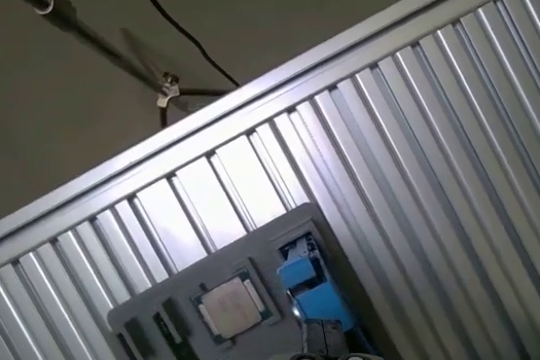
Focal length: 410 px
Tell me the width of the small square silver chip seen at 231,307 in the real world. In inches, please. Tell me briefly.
Best guess: 1.7 inches.
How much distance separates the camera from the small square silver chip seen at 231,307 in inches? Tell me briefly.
Depth: 13.2 inches.
